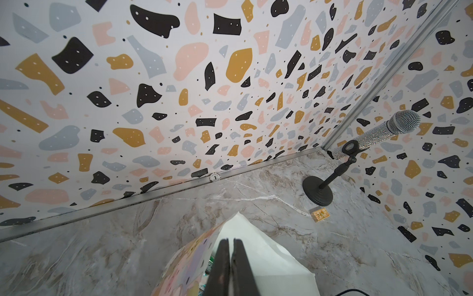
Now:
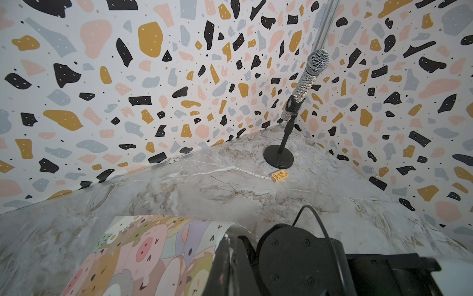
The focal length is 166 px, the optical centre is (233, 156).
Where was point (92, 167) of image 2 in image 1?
[139, 180]
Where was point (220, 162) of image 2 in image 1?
[262, 189]
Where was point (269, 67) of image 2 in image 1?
[330, 98]
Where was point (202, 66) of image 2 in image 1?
[273, 93]
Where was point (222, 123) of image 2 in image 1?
[267, 145]
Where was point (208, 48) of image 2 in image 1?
[286, 77]
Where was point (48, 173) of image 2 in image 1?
[98, 184]
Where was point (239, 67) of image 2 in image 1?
[304, 96]
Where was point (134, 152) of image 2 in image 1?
[181, 168]
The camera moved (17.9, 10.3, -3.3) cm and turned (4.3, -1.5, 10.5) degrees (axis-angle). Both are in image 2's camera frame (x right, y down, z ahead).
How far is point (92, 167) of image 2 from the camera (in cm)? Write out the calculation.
Same point in image 1: (139, 180)
Lens distortion: small
With the camera's turn undone = (139, 180) rotated by (-4.3, 1.5, -10.5) degrees = (150, 209)
Shift in x = 150 - 92 = 58 px
Pixels from centre = 150 - 233 = -83 px
Depth = (focal length * move right - pixels from centre * move ahead) / shift = (166 * 17.9 - (-83) * (-3.3)) / 58 = (2971.4 - 273.9) / 58 = 2697.5 / 58 = 46.5 cm
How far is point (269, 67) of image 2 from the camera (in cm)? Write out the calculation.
Same point in image 1: (330, 98)
Lens distortion: small, but non-square pixels can throw off triangulation
Estimated depth: about 61.4 cm
